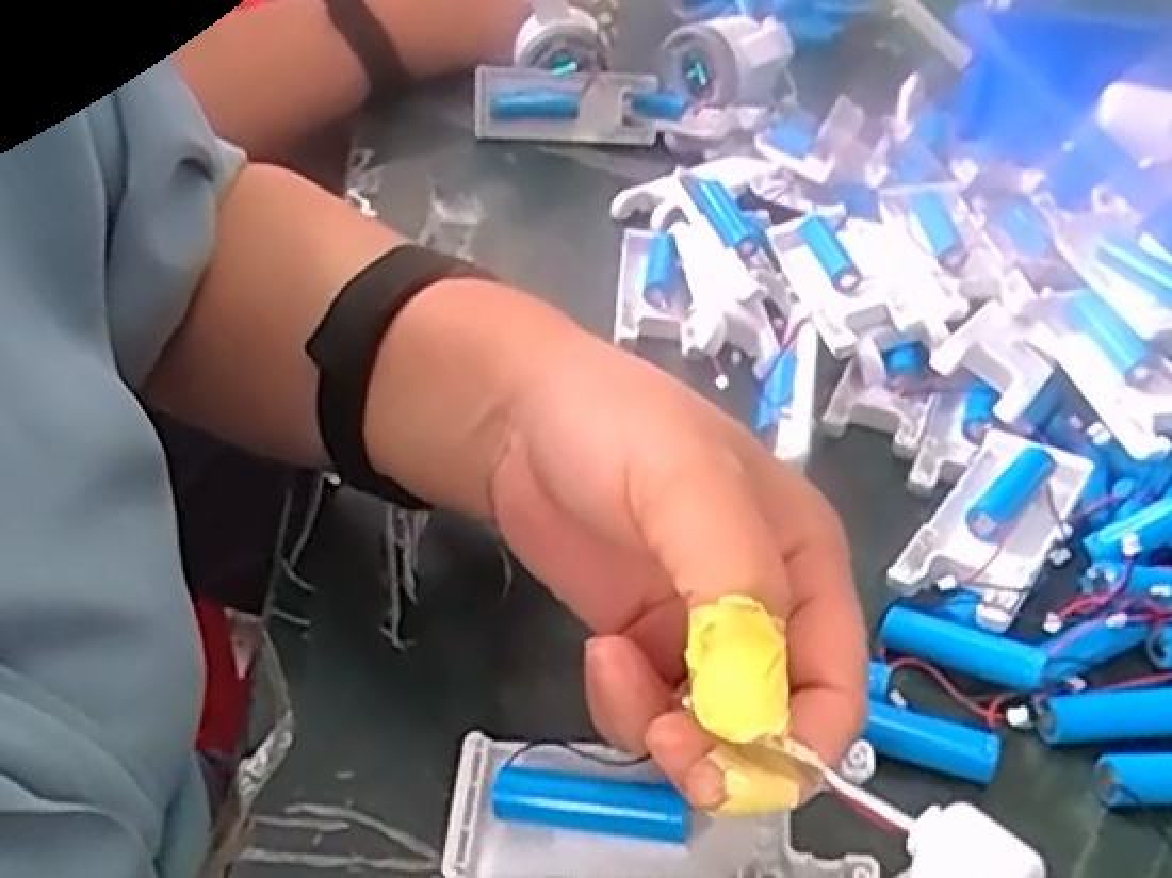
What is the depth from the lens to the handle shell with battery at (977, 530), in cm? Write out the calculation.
Edges: (1086, 458), (980, 626)
Physical span across the line of sight ≈ 6.9 cm
Span in the image = √((1086 − 980)² + (626 − 458)²) = 199 px
Focal length ≈ 1210 px
Distance = focal length × physical span ÷ span in the image = 1210 × 6.9 ÷ 199 = 42.0 cm
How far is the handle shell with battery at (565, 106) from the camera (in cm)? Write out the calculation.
Edges: (473, 118), (655, 126)
Physical span across the line of sight ≈ 10.8 cm
Span in the image = √((655 − 473)² + (126 − 118)²) = 182 px
Distance = focal length × physical span ÷ span in the image = 1210 × 10.8 ÷ 182 = 71.8 cm
